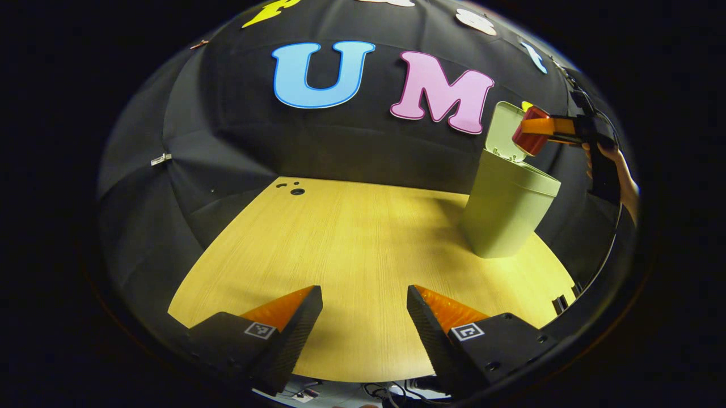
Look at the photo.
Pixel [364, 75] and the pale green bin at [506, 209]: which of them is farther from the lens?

Pixel [364, 75].

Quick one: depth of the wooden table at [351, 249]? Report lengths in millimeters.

418mm.

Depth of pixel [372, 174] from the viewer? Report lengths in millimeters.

674mm.

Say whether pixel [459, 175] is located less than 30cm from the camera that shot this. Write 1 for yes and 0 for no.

0

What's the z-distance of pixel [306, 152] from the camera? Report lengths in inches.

23.8in.

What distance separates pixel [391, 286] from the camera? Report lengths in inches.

13.1in.

